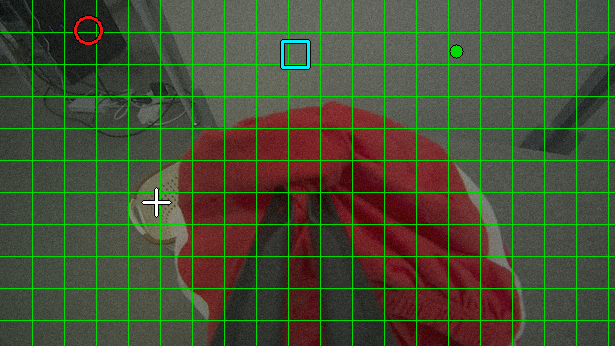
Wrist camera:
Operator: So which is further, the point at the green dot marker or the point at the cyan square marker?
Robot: point at the cyan square marker
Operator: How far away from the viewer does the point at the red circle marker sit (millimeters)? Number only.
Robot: 1323
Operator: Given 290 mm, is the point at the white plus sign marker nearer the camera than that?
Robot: no
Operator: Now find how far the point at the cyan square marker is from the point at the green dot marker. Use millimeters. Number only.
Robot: 355
